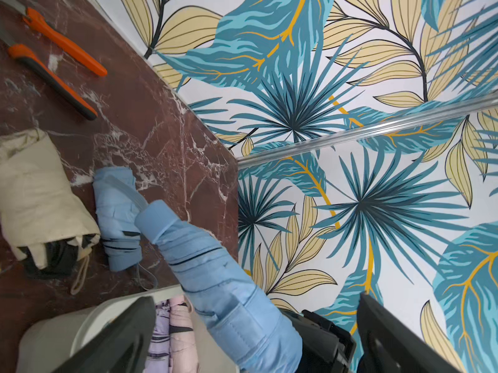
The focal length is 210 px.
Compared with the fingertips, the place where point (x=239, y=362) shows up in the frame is lower.
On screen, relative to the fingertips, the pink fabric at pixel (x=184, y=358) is lower.
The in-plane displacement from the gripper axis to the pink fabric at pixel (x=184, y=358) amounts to 12.2 cm to the left and 33.4 cm down.
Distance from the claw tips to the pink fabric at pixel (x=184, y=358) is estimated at 38.1 cm.
